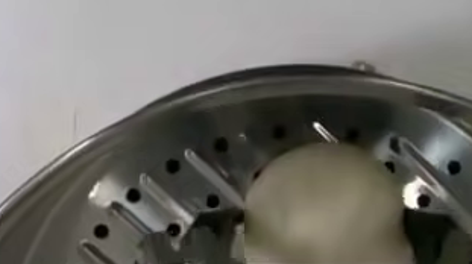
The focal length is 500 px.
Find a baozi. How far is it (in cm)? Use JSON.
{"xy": [320, 205], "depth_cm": 22.8}
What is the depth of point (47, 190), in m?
0.194
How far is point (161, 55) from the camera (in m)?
0.376
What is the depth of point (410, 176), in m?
0.246
